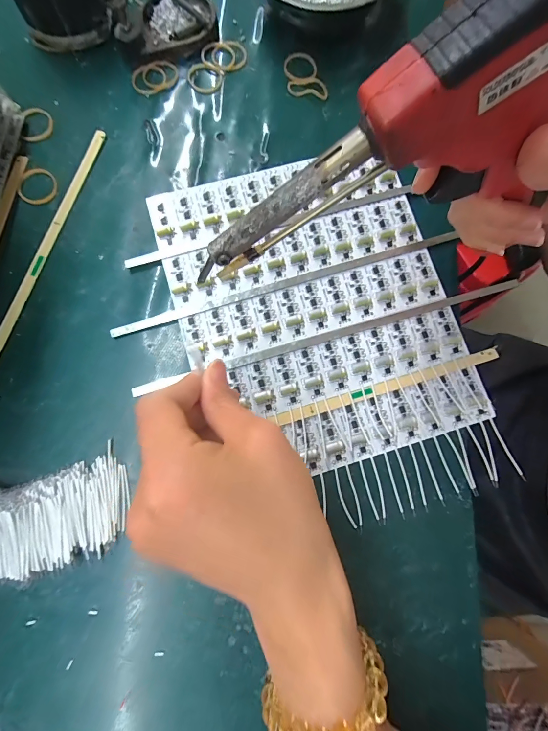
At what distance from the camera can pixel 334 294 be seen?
0.780 ft

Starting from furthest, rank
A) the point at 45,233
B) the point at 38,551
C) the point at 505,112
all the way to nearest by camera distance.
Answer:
the point at 45,233, the point at 38,551, the point at 505,112

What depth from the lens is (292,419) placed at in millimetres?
219

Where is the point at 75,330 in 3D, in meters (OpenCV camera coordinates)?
(-0.144, -0.025, 0.228)

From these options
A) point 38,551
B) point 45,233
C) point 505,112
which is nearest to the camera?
point 505,112

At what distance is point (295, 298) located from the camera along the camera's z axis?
0.774ft

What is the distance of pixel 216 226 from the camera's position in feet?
0.790

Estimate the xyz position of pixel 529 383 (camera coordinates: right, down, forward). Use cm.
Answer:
(27.7, 1.9, 34.1)

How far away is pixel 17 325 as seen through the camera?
0.748 ft

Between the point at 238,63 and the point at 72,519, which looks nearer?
the point at 72,519

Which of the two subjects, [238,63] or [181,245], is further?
[238,63]

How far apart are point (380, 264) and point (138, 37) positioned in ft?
0.903

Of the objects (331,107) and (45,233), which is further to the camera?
(331,107)

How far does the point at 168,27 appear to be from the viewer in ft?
0.896

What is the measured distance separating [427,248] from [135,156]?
0.810 feet

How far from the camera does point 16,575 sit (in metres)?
0.193

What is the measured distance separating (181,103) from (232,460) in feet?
1.003

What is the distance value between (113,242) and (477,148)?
0.774 ft

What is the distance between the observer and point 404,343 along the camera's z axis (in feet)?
0.763

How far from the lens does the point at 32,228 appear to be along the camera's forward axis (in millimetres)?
244

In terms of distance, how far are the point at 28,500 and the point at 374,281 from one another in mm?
278

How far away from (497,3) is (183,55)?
28.0 cm

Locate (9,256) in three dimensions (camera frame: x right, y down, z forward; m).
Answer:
(-0.202, -0.083, 0.240)
